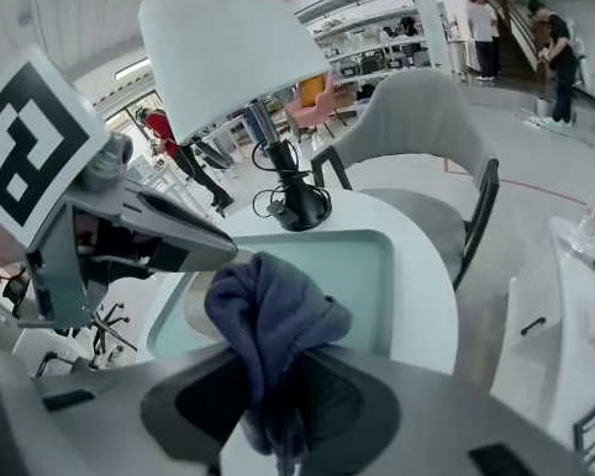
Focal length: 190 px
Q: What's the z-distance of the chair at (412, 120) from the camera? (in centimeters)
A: Roughly 51 cm from the viewpoint.
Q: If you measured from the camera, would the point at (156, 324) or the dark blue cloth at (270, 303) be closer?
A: Pretty sure it's the dark blue cloth at (270, 303).
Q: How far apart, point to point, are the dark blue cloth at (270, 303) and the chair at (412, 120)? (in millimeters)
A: About 698 mm, straight-line.
